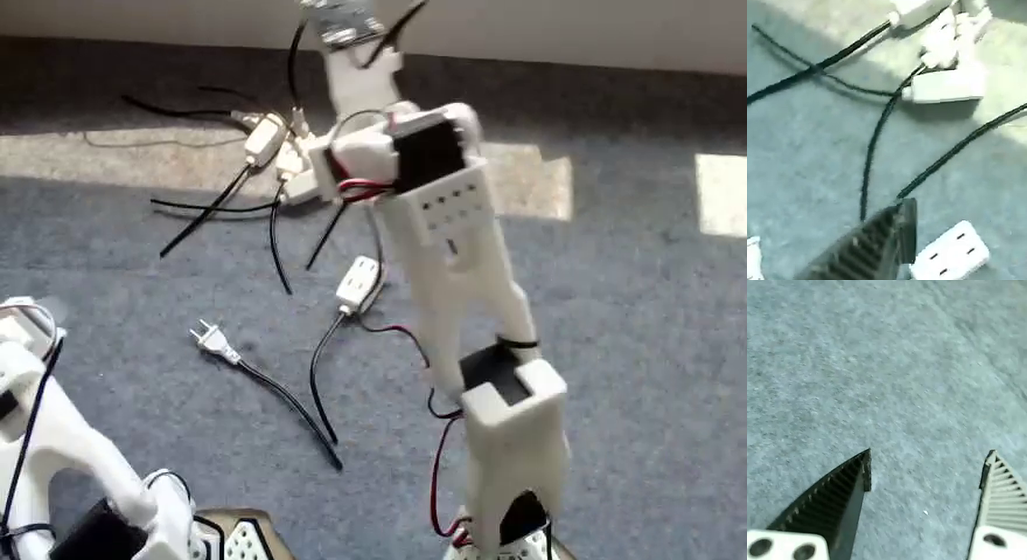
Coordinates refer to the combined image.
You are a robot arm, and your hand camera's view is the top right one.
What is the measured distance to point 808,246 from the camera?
29.3cm

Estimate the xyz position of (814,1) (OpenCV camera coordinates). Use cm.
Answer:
(-5.4, -10.5, 32.0)

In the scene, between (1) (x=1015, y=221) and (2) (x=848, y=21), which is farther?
(2) (x=848, y=21)

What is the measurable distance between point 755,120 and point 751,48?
5.4 centimetres

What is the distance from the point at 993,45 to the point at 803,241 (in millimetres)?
194

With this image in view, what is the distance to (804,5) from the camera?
12.59 inches

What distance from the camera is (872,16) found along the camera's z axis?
311 millimetres

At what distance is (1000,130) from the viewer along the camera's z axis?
0.283 meters

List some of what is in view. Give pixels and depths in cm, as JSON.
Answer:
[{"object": "white outlet socket block", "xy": [949, 259], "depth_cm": 26.1}]

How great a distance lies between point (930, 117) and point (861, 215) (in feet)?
0.275

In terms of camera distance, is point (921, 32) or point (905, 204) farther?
point (921, 32)

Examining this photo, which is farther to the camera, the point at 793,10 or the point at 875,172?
the point at 793,10

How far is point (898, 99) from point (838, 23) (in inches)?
2.90

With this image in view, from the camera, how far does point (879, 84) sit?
0.301m

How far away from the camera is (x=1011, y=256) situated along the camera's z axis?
0.269 meters

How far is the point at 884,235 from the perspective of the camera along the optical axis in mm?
108

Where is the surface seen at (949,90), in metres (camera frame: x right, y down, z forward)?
(0.042, -0.033, 0.272)

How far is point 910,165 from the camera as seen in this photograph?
0.949ft
